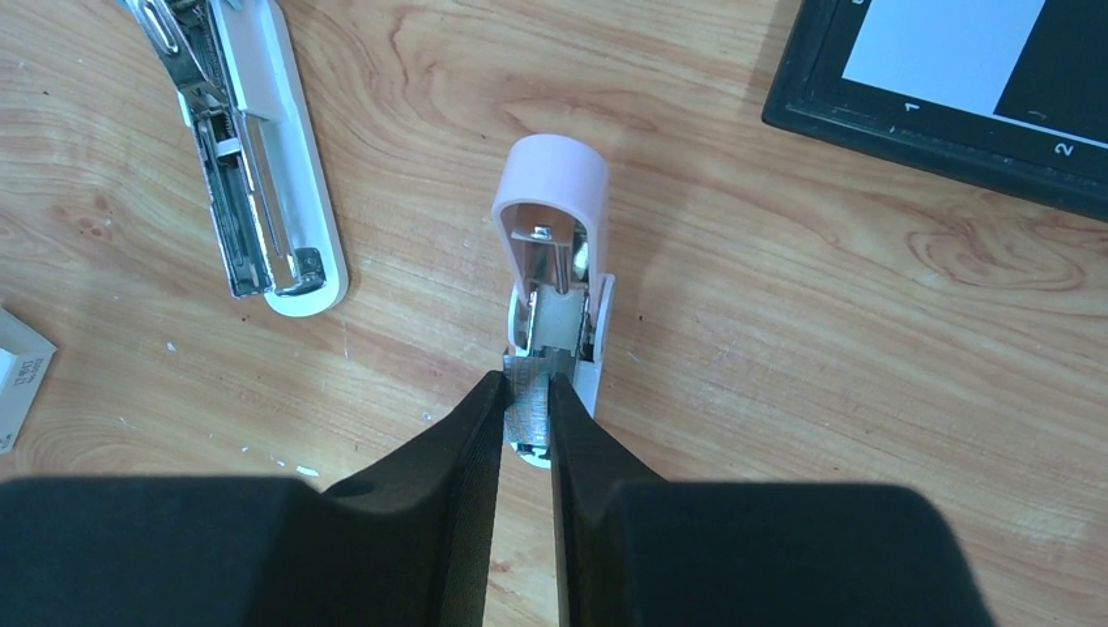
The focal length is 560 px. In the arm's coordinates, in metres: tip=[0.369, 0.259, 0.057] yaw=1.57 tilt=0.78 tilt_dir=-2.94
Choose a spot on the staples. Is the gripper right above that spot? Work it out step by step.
Staples: pixel (528, 402)
Going straight down, the gripper lands at: (526, 383)
Gap right in the picture ≈ 0.002 m
Gap up in the picture ≈ -0.004 m
Picture right, in the arm's axes = (cos(yaw), sin(yaw)) = (cos(1.57), sin(1.57)) = (0.001, 1.000)
Picture up, in the arm's axes = (-sin(yaw), cos(yaw)) = (-1.000, 0.001)
Move = gap right × picture right + gap up × picture up = 0.002 × (0.001, 1.000) + (-0.004) × (-1.000, 0.001) = (0.004, 0.002) m
New position = tip + move = (0.369, 0.259) + (0.004, 0.002) = (0.373, 0.261) m
Length of the move = √(0.004² + 0.002²) = 0.004 m
Lined up (within 0.02 m)? 0.004 < 0.02, so yes
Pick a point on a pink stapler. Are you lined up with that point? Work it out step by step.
Pink stapler: pixel (555, 197)
Going straight down, the gripper lands at: (526, 383)
Gap right in the picture ≈ 0.015 m
Gap up in the picture ≈ 0.045 m
Picture right, in the arm's axes = (cos(yaw), sin(yaw)) = (cos(1.57), sin(1.57)) = (0.001, 1.000)
Picture up, in the arm's axes = (-sin(yaw), cos(yaw)) = (-1.000, 0.001)
Move = gap right × picture right + gap up × picture up = 0.015 × (0.001, 1.000) + 0.045 × (-1.000, 0.001) = (-0.045, 0.015) m
New position = tip + move = (0.369, 0.259) + (-0.045, 0.015) = (0.324, 0.274) m
Length of the move = √((-0.045)² + 0.015²) = 0.047 m
Lined up (within 0.02 m)? 0.047 ≥ 0.02, so no
